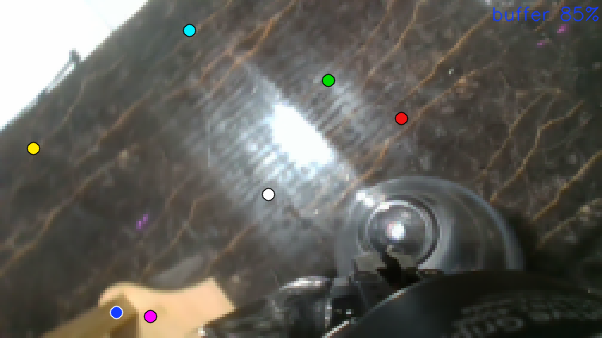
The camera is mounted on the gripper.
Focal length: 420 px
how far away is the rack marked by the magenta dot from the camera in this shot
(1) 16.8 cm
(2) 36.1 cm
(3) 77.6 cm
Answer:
2
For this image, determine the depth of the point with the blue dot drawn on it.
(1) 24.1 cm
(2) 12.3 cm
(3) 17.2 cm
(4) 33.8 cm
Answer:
4
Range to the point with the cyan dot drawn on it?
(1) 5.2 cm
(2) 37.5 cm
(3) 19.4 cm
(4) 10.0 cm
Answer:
2
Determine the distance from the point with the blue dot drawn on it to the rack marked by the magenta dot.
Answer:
3.2 cm.
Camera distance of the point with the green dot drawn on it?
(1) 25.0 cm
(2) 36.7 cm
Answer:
2
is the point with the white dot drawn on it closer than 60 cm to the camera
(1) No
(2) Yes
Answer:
2
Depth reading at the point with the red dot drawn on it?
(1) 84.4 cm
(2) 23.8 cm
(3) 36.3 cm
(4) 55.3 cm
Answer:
3
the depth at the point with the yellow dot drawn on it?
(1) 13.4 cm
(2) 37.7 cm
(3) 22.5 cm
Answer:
2
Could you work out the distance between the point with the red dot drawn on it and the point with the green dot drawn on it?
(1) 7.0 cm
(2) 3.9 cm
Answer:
1
